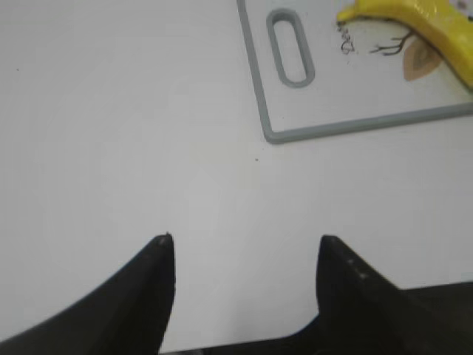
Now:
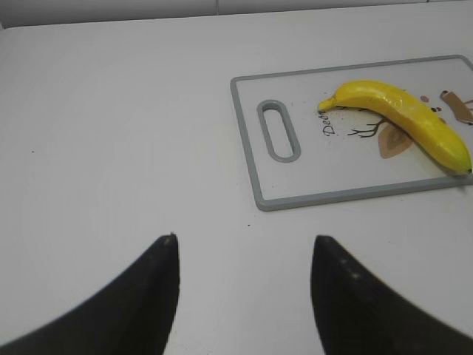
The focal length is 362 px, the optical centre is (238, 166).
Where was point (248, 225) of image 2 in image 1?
[256, 159]
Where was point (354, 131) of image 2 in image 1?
[376, 47]
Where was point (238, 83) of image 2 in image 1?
out of view
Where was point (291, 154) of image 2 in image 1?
[304, 77]
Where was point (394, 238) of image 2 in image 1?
[410, 171]
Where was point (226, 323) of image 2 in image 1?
[234, 259]
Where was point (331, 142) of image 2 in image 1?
[350, 61]
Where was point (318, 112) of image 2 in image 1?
[337, 23]
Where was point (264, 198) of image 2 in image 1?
[273, 130]
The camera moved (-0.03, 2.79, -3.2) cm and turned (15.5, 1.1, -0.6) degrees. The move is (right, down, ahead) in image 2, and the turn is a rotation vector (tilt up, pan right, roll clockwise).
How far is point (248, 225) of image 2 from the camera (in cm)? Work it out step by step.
Match in image 1: (256, 159)
Lens distortion: small
Corrected for the turn = (256, 159) rotated by (-15.5, -1.1, 0.6) degrees = (249, 259)
Disparity in y = 259 - 225 = 34 px
Pixels from centre = 259 - 166 = 93 px
Depth = (focal length × move down - pixels from centre × move ahead) / disparity = (362 × 2.79 - 93 × (-3.2)) / 34 = (1009.98 - (-297.6)) / 34 = 1307.58 / 34 = 38.5 cm
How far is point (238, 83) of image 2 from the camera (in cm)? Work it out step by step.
Match in image 1: out of view, so can't triangulate
Estimated depth ≈ 52.2 cm
